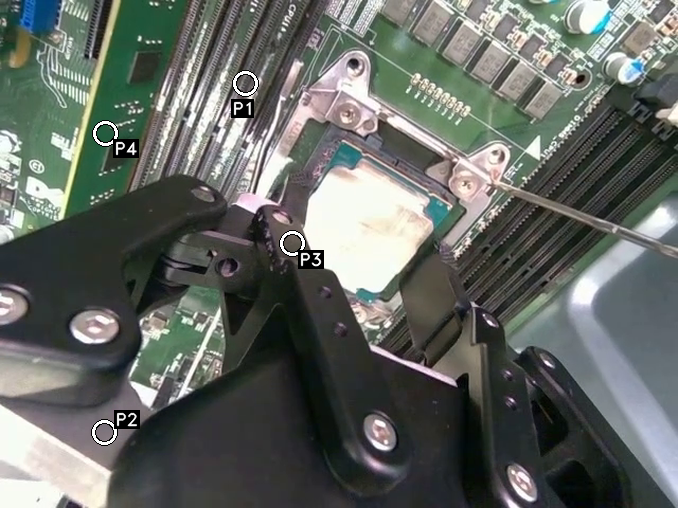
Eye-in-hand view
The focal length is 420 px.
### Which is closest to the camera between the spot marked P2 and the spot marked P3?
the spot marked P2

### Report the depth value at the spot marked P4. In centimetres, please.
11.7cm

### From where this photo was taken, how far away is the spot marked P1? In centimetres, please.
13.1cm

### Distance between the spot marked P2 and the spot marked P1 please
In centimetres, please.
10.8cm

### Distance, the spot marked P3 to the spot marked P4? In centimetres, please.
6.4cm

